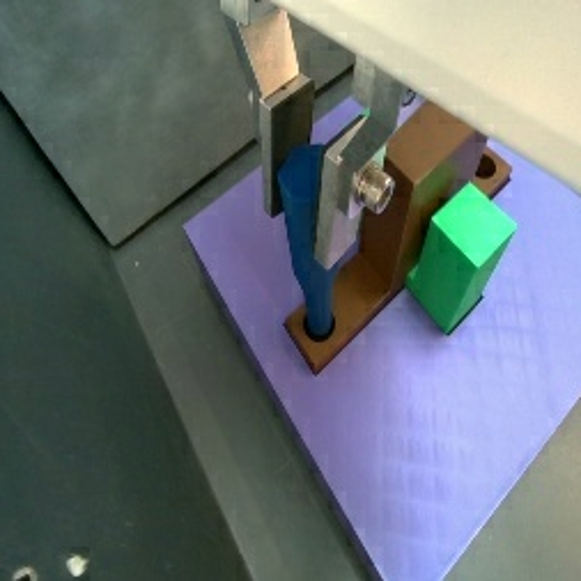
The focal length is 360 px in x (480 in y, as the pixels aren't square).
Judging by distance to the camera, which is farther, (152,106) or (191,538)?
(152,106)

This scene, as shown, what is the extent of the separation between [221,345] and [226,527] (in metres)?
0.101

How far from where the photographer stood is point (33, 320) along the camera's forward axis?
0.189 m

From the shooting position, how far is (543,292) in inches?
8.90

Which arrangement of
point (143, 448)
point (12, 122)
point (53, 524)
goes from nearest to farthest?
1. point (53, 524)
2. point (143, 448)
3. point (12, 122)

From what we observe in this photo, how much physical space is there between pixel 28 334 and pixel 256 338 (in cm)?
12.2

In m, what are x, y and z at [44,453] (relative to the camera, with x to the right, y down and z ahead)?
(-0.104, 0.052, 0.148)

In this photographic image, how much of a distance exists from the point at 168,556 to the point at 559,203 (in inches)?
11.69

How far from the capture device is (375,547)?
0.179 metres

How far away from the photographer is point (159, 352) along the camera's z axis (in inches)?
11.47

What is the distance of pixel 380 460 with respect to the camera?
0.195 meters

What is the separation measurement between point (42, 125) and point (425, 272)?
318 millimetres

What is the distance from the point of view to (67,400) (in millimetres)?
178

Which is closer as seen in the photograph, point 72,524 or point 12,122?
point 72,524

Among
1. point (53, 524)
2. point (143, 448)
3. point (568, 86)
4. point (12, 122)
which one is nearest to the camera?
point (568, 86)

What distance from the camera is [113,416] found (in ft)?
0.664

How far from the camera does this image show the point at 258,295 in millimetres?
242

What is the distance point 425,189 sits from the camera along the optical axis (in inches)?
6.82

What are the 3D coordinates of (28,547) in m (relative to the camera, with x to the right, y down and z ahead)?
(-0.091, 0.067, 0.122)

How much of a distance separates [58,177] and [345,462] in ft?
1.021

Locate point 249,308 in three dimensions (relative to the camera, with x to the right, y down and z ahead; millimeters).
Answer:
(-27, 9, 238)

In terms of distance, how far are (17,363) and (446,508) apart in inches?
8.47

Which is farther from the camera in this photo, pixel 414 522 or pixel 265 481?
pixel 265 481
